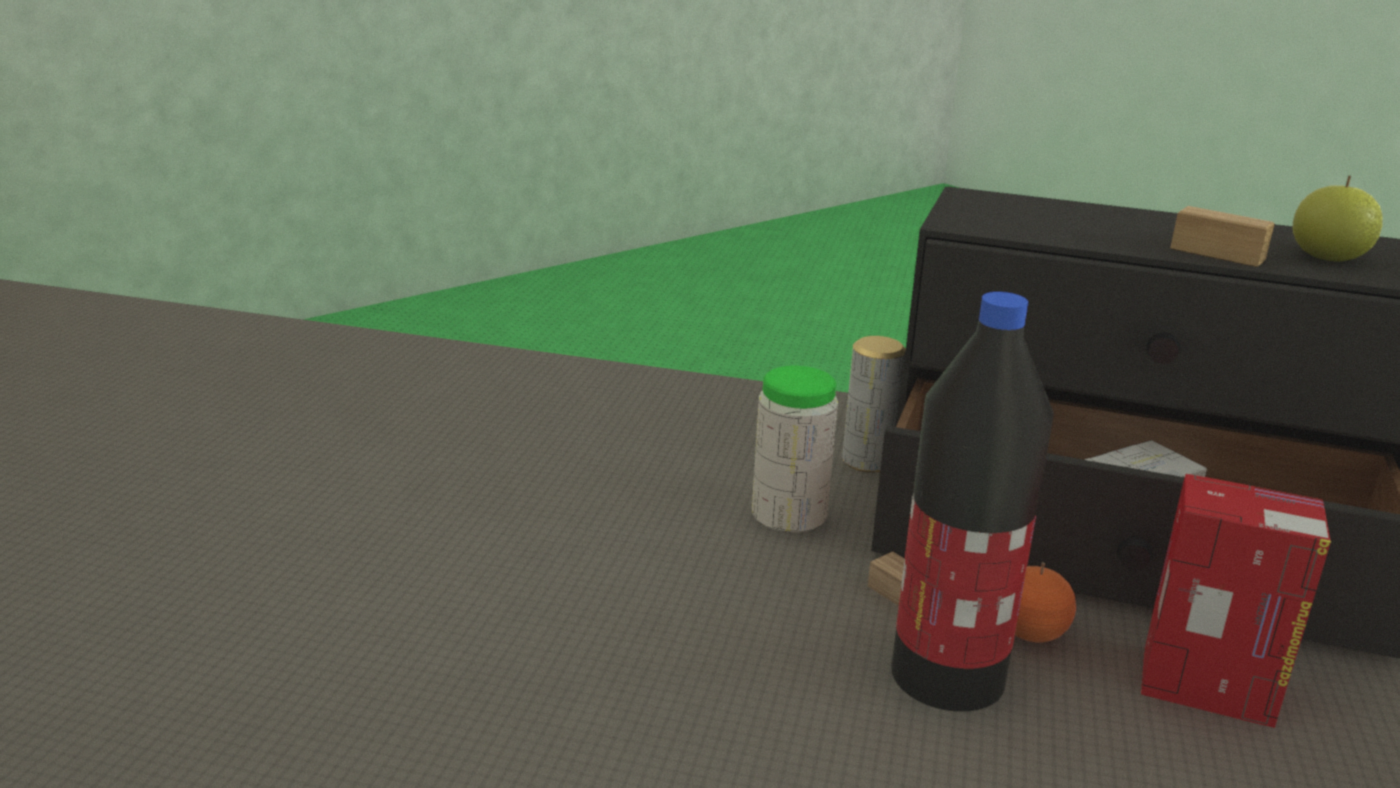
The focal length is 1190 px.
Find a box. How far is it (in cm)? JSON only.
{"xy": [1234, 598], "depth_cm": 85.8}
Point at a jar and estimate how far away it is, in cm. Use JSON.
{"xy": [794, 448], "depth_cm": 107.0}
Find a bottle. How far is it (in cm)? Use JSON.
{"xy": [972, 516], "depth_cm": 82.2}
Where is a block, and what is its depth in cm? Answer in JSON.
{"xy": [1222, 236], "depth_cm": 103.8}
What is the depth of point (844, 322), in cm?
331.2
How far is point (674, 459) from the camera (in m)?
1.241
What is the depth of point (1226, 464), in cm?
111.8
